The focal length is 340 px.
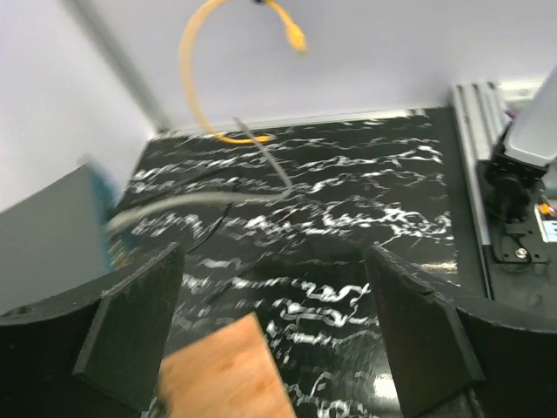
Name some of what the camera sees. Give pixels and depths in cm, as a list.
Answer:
- yellow plug [296, 37]: 66.7 cm

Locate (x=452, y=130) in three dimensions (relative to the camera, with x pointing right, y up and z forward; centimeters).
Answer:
(34.7, 16.4, 67.5)

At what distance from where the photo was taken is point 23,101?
580mm

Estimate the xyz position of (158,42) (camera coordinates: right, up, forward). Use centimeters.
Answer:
(-26.4, 37.1, 73.4)

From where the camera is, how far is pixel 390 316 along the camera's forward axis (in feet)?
0.404

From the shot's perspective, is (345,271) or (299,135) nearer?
(345,271)

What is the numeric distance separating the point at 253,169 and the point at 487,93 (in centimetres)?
51.3

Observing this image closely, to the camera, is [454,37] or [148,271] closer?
[148,271]

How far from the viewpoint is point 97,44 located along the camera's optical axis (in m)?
0.732

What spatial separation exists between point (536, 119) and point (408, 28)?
0.359 meters

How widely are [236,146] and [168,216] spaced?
22.4 cm

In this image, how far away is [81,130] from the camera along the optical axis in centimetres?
69.7

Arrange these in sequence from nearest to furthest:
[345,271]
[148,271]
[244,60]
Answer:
[148,271] → [345,271] → [244,60]

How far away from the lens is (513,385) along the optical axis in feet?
0.198

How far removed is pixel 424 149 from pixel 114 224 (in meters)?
0.575

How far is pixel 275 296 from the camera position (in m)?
0.576

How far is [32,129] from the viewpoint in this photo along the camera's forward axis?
0.596 m

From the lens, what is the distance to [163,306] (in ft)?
0.413
